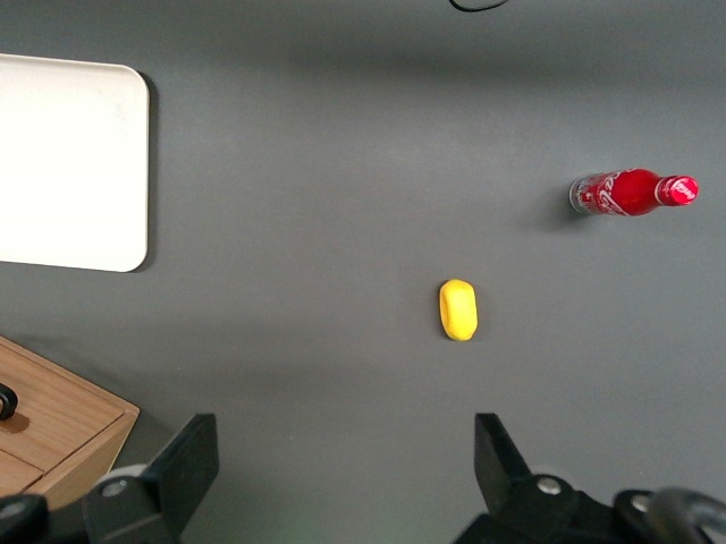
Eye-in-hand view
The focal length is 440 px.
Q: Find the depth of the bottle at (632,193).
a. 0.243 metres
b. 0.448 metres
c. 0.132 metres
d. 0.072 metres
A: b
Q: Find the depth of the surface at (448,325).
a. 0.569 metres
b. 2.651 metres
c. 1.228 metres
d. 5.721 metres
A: a
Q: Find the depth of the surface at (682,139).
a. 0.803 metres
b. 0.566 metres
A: b
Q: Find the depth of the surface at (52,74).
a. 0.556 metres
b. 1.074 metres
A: a
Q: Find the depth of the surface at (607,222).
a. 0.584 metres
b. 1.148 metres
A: a
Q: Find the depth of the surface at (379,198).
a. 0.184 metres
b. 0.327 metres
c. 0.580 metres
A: c
